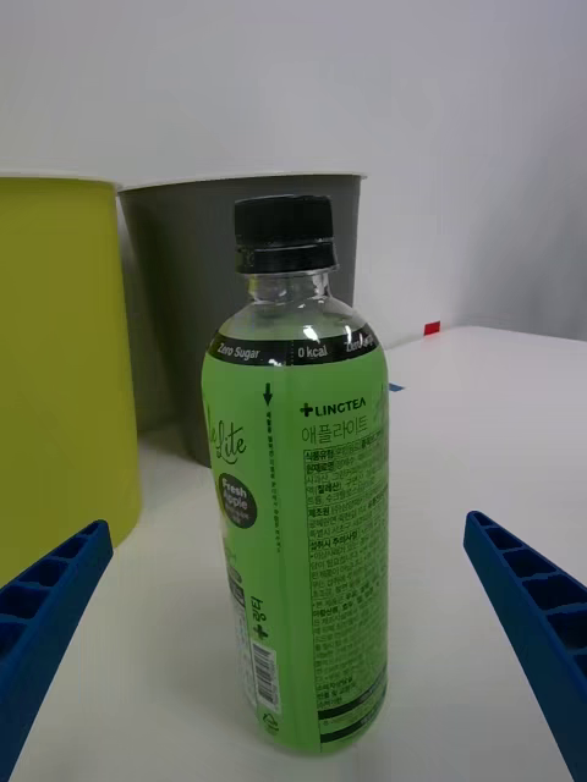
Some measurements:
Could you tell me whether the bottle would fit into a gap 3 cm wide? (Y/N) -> N
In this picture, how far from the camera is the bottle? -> roughly 14.4 cm
